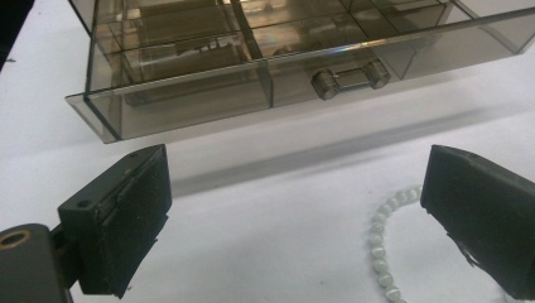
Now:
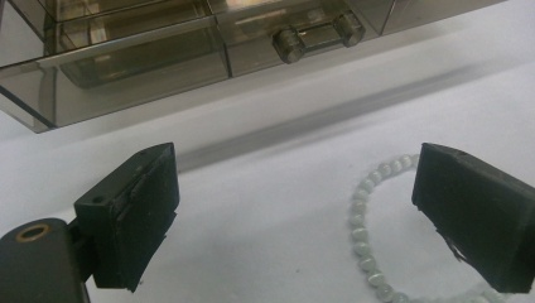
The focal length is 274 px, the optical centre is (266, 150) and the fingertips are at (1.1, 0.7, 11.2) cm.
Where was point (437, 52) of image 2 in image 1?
[450, 95]
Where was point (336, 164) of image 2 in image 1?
[357, 189]
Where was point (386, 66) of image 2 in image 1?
[404, 105]
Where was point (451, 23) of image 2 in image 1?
[463, 71]
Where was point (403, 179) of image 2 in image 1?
[418, 207]
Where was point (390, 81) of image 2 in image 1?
[408, 118]
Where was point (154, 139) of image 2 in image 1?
[195, 156]
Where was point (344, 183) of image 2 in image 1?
[364, 206]
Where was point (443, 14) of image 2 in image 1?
[457, 64]
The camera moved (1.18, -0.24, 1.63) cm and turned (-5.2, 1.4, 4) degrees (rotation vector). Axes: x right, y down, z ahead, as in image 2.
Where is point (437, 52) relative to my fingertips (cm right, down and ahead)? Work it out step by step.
In image 1: (450, 95)
Lens distortion: small
Without the rotation = (450, 95) rotated by (5.2, -1.4, -4) degrees = (440, 57)
Disparity in y = 57 - 52 = 5 px, too small to triangulate
Depth ≈ 16.3 cm
Right of the camera = (x - centre x) * depth / focal length = (437 - 266) * 16.3 / 274 = 10.2 cm
Down from the camera = (y - centre y) * depth / focal length = (52 - 150) * 16.3 / 274 = -5.8 cm
From the fingertips = (right, down, depth) - fingertips = (10.2, -5.8, 16.3) - (1.1, 0.7, 11.2) = (9.1, -6.5, 5.1) cm
If I closed now, would that point be between the fingertips? no
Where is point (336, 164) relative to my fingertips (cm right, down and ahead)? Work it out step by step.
In image 1: (357, 189)
Lens distortion: small
Without the rotation = (357, 189) rotated by (5.2, -1.4, -4) degrees = (351, 158)
Disparity in x = 351 - 336 = 15 px
Pixels from centre = 351 - 266 = 85 px
Depth = (focal length * move right - pixels from centre * move ahead) / disparity = (274 * 1.18 - 85 * 1.63) / 15 = (323.32 - 138.55) / 15 = 184.77 / 15 = 12.3 cm
Right of the camera = (x - centre x) * depth / focal length = (336 - 266) * 12.3 / 274 = 3.1 cm
Down from the camera = (y - centre y) * depth / focal length = (164 - 150) * 12.3 / 274 = 0.6 cm
From the fingertips = (right, down, depth) - fingertips = (3.1, 0.6, 12.3) - (1.1, 0.7, 11.2) = (2.0, -0.1, 1.1) cm
If I closed now, would that point be between the fingertips? maybe
